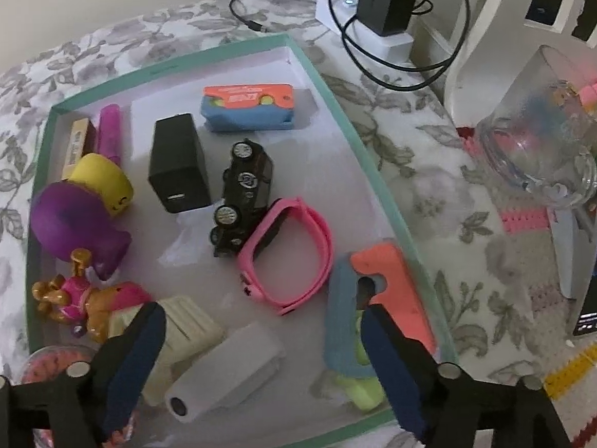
**Question:** Quick one: the pink wristband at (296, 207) wider than 0.03 meters?
**Answer:** yes

**Question:** In the picture, would the purple duck be moved right or left to get to the pink wristband?
**Answer:** right

**Question:** The tray at (321, 159) stays where it is. Does the black charger cube at (179, 182) need to be moved left or right to reach it?
**Answer:** right

